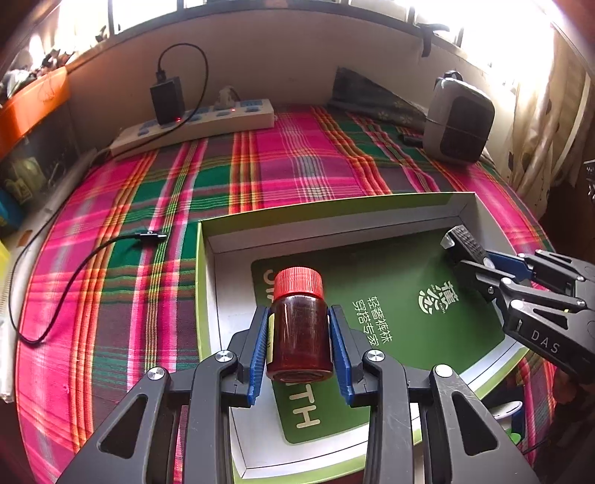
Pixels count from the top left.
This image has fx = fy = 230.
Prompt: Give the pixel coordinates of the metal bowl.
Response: not in view

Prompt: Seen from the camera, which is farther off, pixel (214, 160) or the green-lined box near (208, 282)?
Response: pixel (214, 160)

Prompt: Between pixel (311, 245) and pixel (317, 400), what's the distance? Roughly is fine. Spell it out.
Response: ten centimetres

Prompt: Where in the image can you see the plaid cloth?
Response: (297, 167)

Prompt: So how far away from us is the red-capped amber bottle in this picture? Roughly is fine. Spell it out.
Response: ten centimetres

